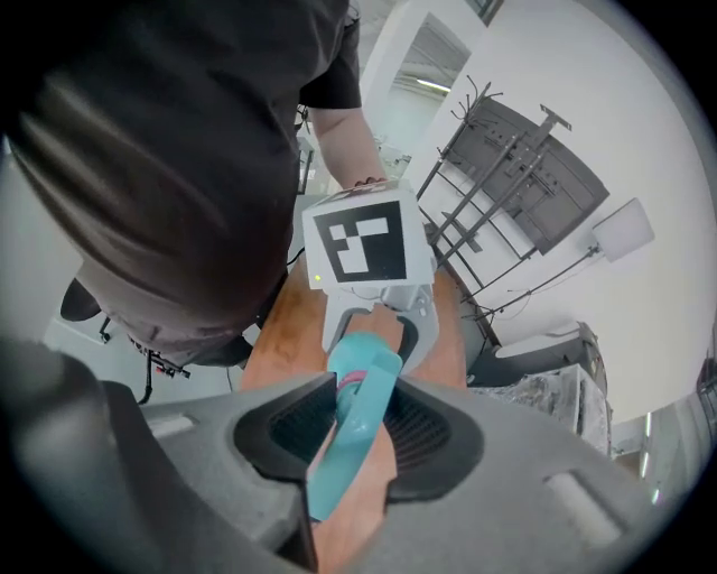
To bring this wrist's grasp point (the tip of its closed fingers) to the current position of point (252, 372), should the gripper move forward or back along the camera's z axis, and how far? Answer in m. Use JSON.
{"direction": "forward", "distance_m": 0.185}

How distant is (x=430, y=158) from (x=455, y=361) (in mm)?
1973

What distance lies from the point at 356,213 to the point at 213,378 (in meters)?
1.240

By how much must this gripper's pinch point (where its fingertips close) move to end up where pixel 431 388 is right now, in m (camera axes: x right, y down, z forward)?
(0.044, -0.001, -0.030)

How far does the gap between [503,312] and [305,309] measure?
1.652m

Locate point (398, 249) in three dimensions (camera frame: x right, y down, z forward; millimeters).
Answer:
(22, -22, 96)

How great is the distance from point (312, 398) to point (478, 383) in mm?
1431

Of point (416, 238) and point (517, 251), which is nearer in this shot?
point (416, 238)

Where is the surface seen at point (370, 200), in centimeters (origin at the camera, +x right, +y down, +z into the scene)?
(0.5, -4.5, 8.2)

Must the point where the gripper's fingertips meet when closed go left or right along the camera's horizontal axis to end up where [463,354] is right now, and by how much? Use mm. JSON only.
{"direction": "right", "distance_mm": 337}

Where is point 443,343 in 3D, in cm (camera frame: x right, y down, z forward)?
(25.2, 17.1, 47.5)

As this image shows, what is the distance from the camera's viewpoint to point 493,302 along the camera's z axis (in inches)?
51.12

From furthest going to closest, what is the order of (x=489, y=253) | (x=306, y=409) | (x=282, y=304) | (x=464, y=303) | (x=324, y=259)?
(x=464, y=303) > (x=489, y=253) > (x=282, y=304) > (x=324, y=259) > (x=306, y=409)

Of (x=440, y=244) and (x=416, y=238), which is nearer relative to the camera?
(x=416, y=238)

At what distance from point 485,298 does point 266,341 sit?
5.585 ft

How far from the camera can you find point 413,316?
0.506ft

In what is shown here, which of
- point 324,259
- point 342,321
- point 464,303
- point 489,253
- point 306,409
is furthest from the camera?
point 464,303

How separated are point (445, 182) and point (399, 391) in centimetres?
184.9

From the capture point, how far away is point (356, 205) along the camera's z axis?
0.085 meters

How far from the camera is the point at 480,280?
134.5 centimetres

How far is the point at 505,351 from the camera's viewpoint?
1136 millimetres

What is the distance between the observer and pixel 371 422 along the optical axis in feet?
0.231

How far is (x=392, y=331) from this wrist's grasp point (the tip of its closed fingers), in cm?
36.0

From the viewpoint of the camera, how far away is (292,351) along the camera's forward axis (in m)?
0.343

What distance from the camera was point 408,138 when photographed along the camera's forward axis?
2837 millimetres

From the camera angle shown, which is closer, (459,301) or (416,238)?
(416,238)

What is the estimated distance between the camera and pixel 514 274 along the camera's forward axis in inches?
42.41
